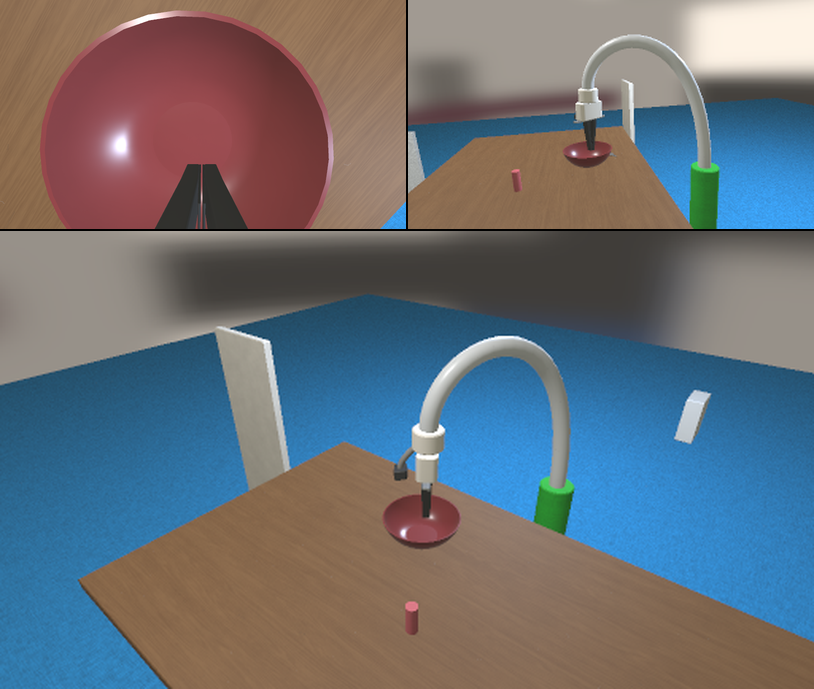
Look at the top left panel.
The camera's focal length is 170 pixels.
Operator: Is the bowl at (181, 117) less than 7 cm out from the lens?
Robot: No.
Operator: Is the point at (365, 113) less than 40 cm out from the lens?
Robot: Yes.
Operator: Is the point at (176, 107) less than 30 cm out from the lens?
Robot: Yes.
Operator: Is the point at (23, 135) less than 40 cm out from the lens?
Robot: Yes.
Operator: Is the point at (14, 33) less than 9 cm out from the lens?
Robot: No.
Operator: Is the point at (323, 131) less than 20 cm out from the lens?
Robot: Yes.
